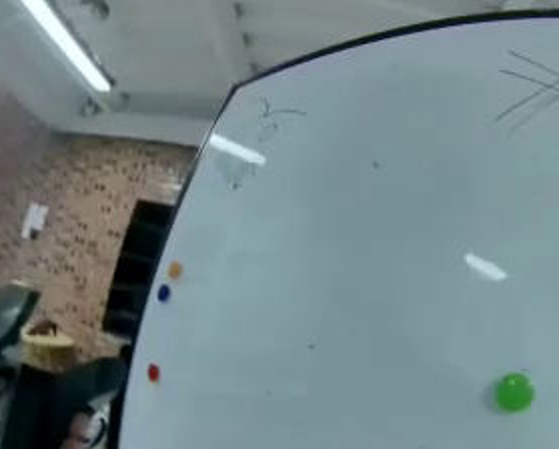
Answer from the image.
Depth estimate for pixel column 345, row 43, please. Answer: 49.8cm
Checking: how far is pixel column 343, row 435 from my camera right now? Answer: 22.0cm
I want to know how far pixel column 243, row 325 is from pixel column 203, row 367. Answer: 9.1cm
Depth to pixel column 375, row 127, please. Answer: 35.5cm
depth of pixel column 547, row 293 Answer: 15.7cm
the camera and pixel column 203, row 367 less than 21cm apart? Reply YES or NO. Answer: NO
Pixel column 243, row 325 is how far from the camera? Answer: 36.1cm
